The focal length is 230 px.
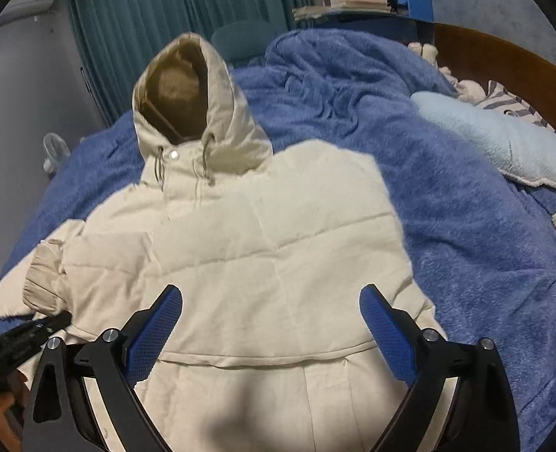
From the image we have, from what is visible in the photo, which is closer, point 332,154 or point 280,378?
point 280,378

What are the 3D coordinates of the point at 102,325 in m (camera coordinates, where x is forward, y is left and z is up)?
(0.182, 0.193, -0.110)

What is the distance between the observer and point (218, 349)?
164 mm

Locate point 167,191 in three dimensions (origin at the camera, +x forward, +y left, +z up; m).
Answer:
(0.329, 0.173, 0.054)

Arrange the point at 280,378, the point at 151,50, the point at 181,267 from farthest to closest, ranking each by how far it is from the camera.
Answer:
the point at 151,50, the point at 181,267, the point at 280,378

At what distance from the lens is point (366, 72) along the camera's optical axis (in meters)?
0.458

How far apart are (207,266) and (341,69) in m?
0.587

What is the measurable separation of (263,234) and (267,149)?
0.596ft

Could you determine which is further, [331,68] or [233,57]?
[233,57]

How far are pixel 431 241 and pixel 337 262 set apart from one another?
0.123 m

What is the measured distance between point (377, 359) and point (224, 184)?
0.288m

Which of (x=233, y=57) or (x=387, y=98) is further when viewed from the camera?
(x=233, y=57)

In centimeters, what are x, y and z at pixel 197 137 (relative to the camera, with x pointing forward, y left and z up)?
(41.1, 15.8, 17.4)

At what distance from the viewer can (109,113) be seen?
1.678 meters

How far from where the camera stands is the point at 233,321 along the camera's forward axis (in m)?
0.175

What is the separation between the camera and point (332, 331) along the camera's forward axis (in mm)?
163

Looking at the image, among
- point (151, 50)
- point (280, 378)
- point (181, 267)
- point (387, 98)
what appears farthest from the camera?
point (151, 50)

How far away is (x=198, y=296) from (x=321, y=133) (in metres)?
0.364

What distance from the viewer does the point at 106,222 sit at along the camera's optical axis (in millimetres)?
325

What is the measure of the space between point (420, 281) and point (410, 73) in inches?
22.58

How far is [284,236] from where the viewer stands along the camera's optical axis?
21.6 cm

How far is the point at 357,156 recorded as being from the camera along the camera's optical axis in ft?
0.953

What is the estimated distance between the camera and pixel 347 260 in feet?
0.618
